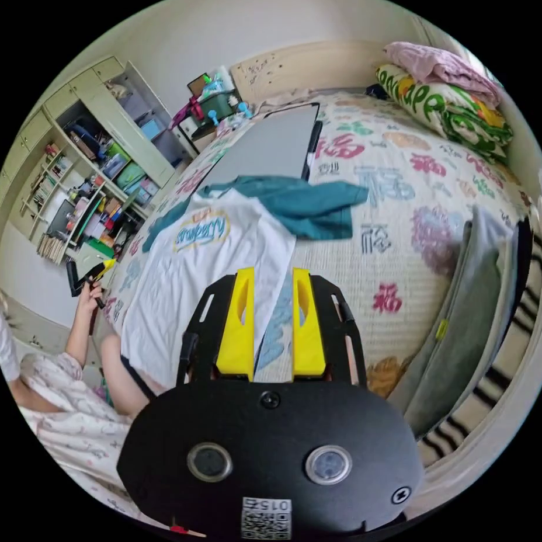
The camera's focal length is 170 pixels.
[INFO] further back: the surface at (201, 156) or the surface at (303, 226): the surface at (201, 156)
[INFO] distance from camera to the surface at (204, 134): 214.3 cm
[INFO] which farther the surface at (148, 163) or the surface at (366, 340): the surface at (148, 163)
